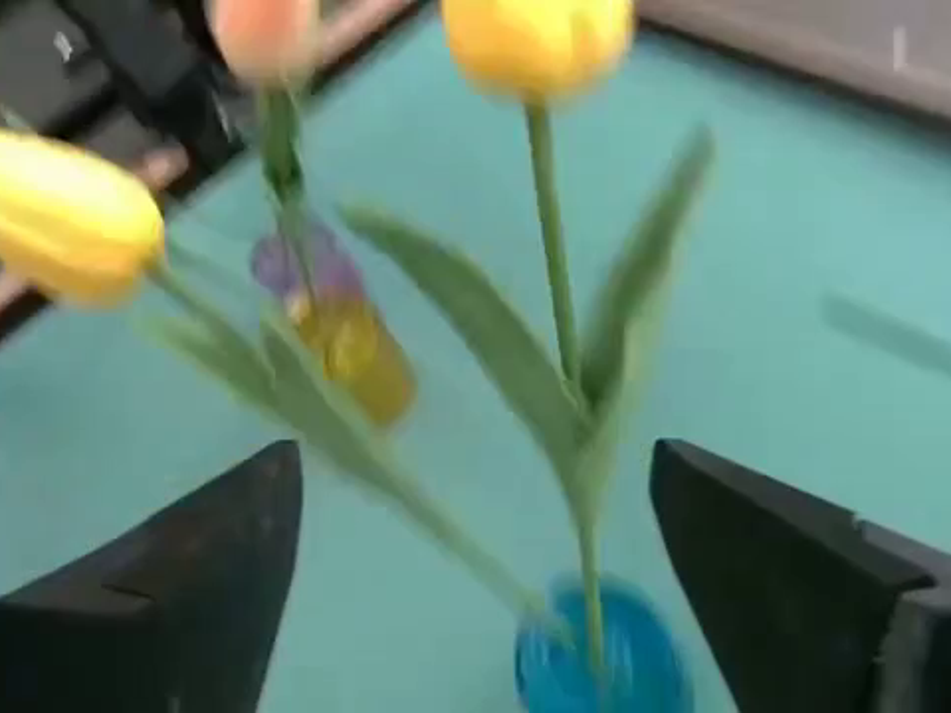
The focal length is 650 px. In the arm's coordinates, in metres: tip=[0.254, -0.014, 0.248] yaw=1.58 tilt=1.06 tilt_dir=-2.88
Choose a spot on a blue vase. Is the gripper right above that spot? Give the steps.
Blue vase: pixel (615, 654)
Spot straight below the gripper: (651, 668)
Error right in the picture ≈ -0.012 m
Error up in the picture ≈ 0.004 m
Picture right, in the arm's axes = (cos(yaw), sin(yaw)) = (cos(1.58), sin(1.58)) = (-0.009, 1.000)
Picture up, in the arm's axes = (-sin(yaw), cos(yaw)) = (-1.000, -0.009)
Move = error right × picture right + error up × picture up = -0.012 × (-0.009, 1.000) + 0.004 × (-1.000, -0.009) = (-0.004, -0.012) m
New position = tip + move = (0.254, -0.014) + (-0.004, -0.012) = (0.250, -0.026) m
Length of the move = √((-0.004)² + (-0.012)²) = 0.013 m
Lined up (within 0.02 m)? 0.013 < 0.02, so yes
